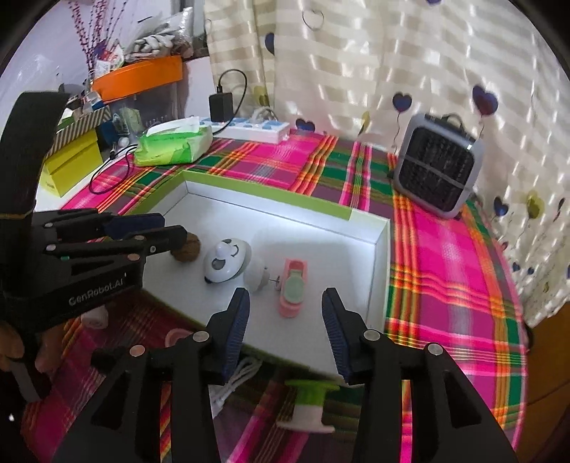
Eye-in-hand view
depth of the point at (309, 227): 227 mm
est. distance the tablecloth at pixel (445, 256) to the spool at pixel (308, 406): 225 mm
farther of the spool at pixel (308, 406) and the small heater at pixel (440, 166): the small heater
